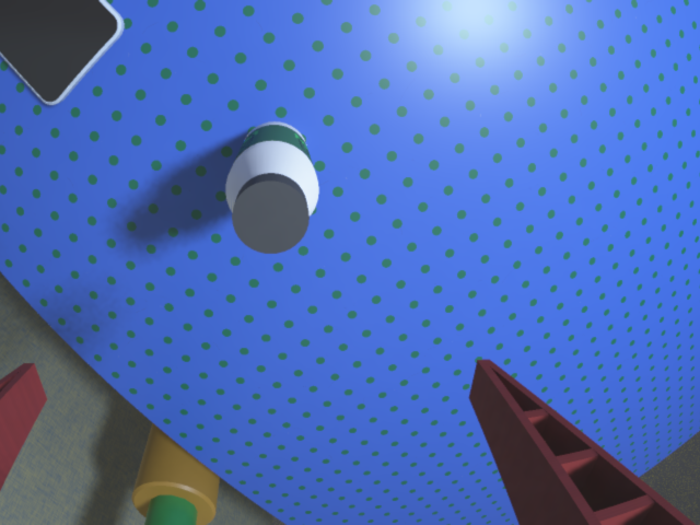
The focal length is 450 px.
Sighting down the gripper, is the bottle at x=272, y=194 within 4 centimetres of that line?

yes

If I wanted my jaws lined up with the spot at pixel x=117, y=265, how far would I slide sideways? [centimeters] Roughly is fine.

left: 12 centimetres

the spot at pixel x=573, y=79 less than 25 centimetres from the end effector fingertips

no

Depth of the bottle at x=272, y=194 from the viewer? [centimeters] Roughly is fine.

17 centimetres

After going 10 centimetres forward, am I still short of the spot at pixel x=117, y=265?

yes

